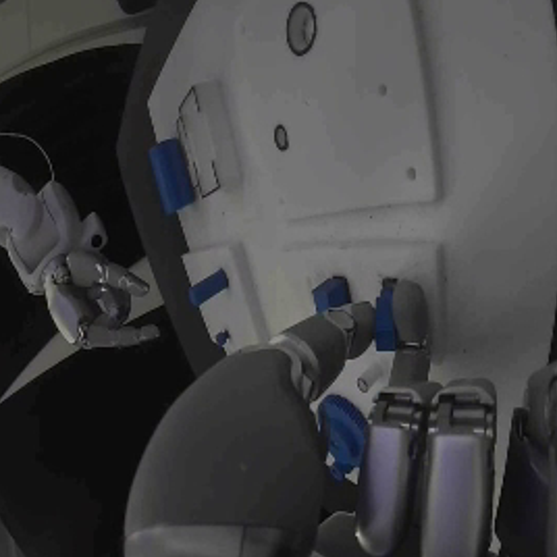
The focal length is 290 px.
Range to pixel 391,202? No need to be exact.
It's roughly 0.12 m from the lens.
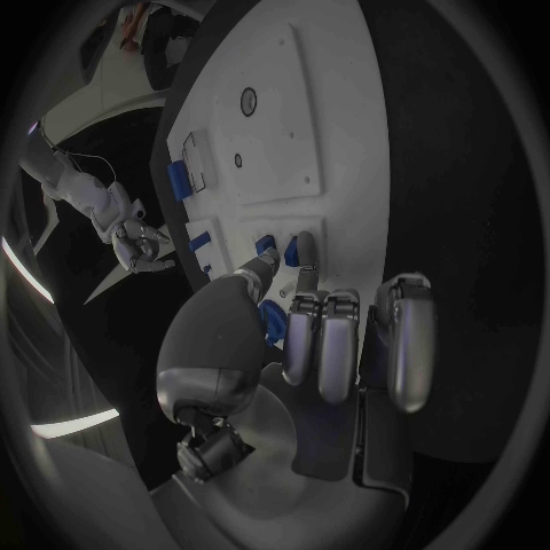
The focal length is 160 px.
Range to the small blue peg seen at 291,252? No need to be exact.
It's roughly 0.14 m from the lens.
